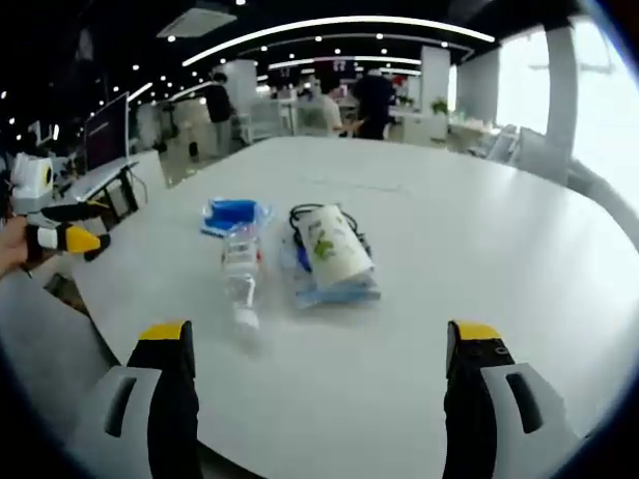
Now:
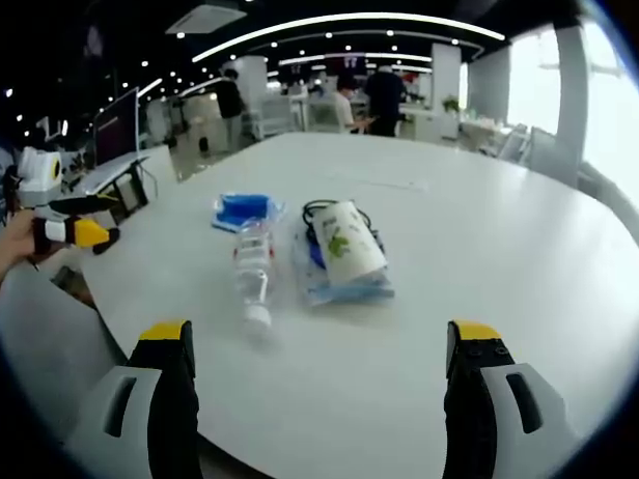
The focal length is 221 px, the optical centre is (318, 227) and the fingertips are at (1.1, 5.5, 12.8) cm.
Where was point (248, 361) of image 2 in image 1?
[240, 363]
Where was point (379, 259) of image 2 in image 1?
[364, 262]
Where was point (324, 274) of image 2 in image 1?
[310, 277]
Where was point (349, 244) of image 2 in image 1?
[334, 247]
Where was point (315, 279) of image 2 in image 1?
[302, 282]
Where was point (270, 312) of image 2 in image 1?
[258, 315]
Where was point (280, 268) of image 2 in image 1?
[268, 271]
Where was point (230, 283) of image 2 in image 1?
[219, 287]
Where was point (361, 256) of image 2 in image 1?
[346, 259]
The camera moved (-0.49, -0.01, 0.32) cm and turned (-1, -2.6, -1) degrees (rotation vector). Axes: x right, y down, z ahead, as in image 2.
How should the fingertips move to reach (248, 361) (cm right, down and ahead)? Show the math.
In image 1: (240, 363)
Lens distortion: too large to triangulate
Depth by eye ≈ 18.5 cm
Right of the camera ≈ -7.1 cm
Down from the camera ≈ 13.6 cm
From the fingertips = (right, down, depth) − fingertips = (-7.1, 13.6, 18.5) − (1.1, 5.5, 12.8) = (-8.2, 8.1, 5.7) cm
Between the fingers? no
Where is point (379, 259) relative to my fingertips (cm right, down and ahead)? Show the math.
In image 1: (364, 262)
Lens distortion: small
With the camera's turn undone = (364, 262) rotated by (1, 2.6, 1) degrees = (374, 259)
Disparity in x = 374 − 379 = -5 px, too small to triangulate
Depth by eye ≈ 21.7 cm
Right of the camera ≈ 6.1 cm
Down from the camera ≈ 3.3 cm
From the fingertips = (right, down, depth) − fingertips = (6.1, 3.3, 21.7) − (1.1, 5.5, 12.8) = (5.0, -2.2, 8.9) cm
Between the fingers? no
